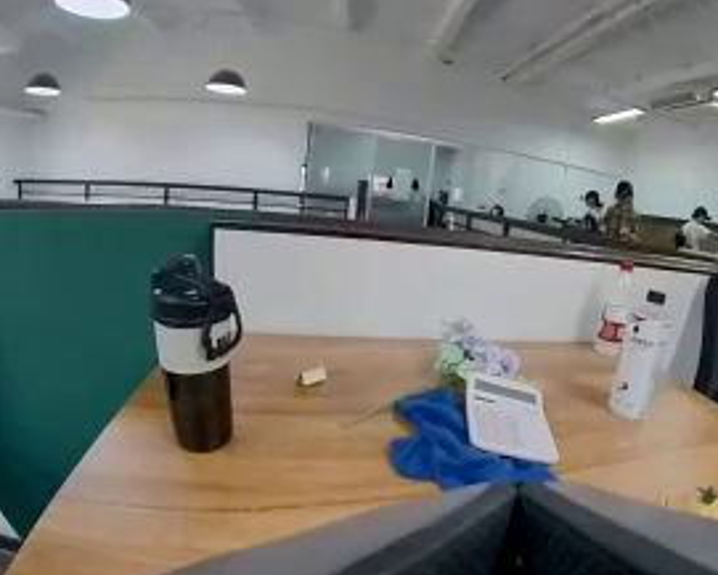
Point 446,19 lies at roughly 4.47 metres from the camera.
The camera sees point 690,181 at a depth of 4.05 metres.
Of point 359,504 and point 626,56, the camera is farther from point 626,56.
The image puts point 229,112 at a depth of 5.70 metres.
